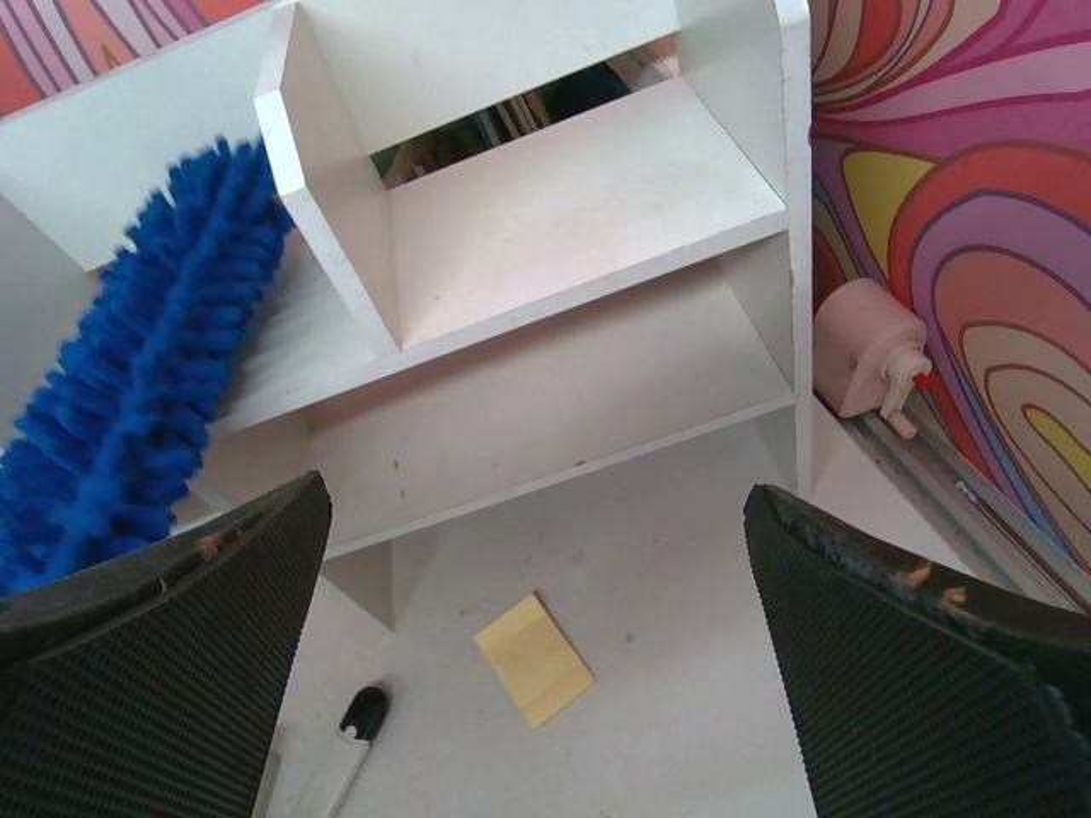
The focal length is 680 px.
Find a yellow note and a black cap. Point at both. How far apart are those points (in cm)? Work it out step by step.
Yellow note: pixel (534, 660), depth ≈ 45.5 cm
Black cap: pixel (365, 711), depth ≈ 45.6 cm
Difference across the image ≈ 12.0 cm
Depth difference = 45.6 - 45.5 = 0.1 cm
Straight-line distance = √(difference across the image² + depth difference²) = √(12.0² + 0.1²) = 12.0 cm
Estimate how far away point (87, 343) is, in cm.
27.5
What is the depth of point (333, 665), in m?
0.50
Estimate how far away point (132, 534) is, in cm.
24.7
